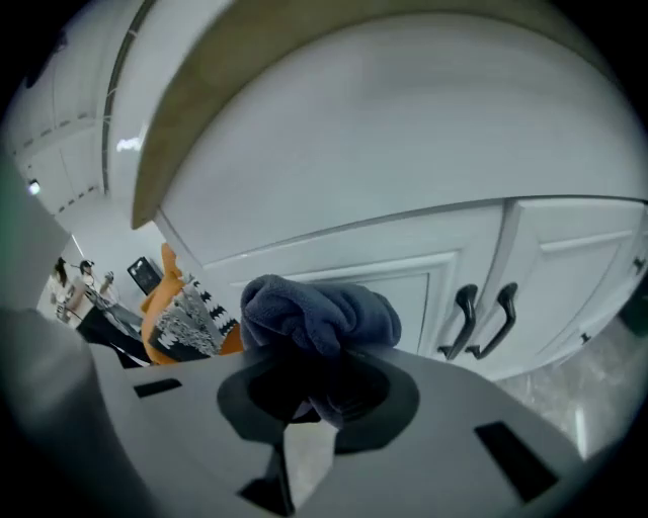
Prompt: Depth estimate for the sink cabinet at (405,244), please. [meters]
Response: It's about 0.080 m away.

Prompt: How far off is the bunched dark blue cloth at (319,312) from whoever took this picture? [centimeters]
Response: Close to 8.1 cm.

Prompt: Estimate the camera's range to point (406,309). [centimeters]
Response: Its depth is about 11.5 cm.

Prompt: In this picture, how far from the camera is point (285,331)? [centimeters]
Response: Looks like 8.7 cm.

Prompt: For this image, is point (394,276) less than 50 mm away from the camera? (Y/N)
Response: N

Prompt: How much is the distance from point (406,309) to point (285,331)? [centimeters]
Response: 9.7 cm

